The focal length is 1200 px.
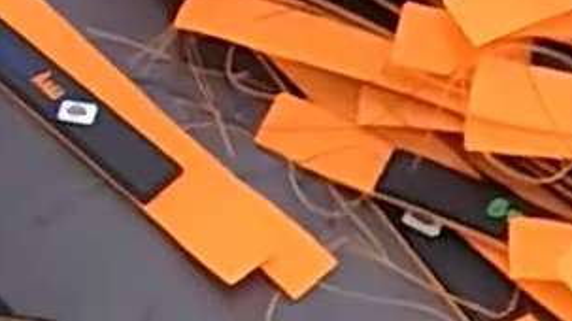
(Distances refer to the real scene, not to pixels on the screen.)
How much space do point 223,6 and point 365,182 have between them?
0.08 metres

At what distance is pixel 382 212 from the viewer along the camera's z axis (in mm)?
394

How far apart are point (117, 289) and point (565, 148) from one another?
141mm

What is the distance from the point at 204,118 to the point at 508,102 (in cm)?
10.0

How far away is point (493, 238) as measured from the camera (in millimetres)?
381

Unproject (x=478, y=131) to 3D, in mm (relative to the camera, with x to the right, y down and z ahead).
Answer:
(59, -9, 377)

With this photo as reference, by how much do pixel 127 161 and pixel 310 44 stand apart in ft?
0.24

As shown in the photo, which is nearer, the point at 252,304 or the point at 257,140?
the point at 252,304

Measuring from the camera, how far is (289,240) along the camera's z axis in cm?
37.2

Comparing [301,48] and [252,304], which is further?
[301,48]

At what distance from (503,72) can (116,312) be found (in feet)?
0.46

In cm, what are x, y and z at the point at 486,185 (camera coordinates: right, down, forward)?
(6.2, 0.8, 38.7)

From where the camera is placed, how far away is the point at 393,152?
39.5cm

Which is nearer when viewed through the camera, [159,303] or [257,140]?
[159,303]

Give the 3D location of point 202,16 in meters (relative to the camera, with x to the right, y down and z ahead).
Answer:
(-0.029, -0.050, 0.417)

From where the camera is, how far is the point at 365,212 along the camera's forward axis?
1.295 ft

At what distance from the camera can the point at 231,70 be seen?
423mm

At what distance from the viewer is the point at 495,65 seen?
37.9 cm

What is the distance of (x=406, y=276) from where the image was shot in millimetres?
380

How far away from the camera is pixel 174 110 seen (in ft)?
1.35

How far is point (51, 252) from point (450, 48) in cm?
13.8
